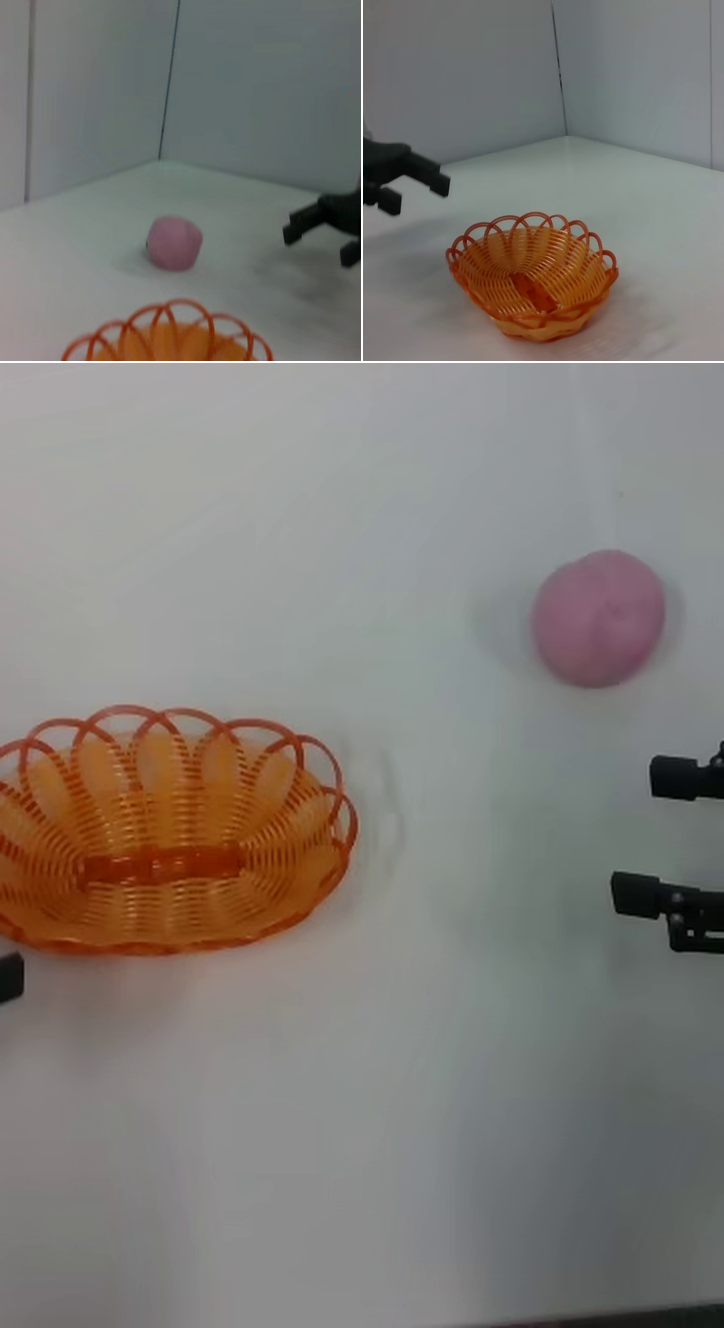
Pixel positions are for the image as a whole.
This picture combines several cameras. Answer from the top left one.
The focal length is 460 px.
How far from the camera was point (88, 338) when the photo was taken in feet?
0.904

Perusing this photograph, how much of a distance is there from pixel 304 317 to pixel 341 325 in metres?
0.030

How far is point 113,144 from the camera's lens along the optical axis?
722 millimetres

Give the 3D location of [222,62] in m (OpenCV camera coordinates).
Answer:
(0.072, -0.206, 0.810)

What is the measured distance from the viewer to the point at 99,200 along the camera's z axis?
0.626m

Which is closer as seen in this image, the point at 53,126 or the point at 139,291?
the point at 139,291

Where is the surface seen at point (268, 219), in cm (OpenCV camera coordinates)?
(12.0, 5.3, 63.8)

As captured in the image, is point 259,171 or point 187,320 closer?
point 187,320

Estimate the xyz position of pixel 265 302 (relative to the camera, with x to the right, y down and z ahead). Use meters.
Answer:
(0.078, 0.111, 0.426)

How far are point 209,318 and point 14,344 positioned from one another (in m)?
0.141

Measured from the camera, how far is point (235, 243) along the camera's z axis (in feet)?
1.787

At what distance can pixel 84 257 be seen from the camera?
0.463 metres

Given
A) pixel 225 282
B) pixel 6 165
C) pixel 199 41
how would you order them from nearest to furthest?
pixel 225 282 → pixel 6 165 → pixel 199 41

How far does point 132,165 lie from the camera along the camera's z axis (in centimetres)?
79.1

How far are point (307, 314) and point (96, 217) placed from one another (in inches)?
10.73

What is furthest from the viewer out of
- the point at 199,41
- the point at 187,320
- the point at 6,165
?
the point at 199,41

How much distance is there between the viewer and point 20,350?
0.317 meters

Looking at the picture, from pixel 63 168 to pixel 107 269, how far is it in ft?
0.743

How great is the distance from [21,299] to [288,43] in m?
0.594

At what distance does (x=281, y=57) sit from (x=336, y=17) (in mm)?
99

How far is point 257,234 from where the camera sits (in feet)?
1.909

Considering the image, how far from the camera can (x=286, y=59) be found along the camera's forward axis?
0.775 m

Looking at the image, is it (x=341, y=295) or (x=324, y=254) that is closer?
(x=341, y=295)
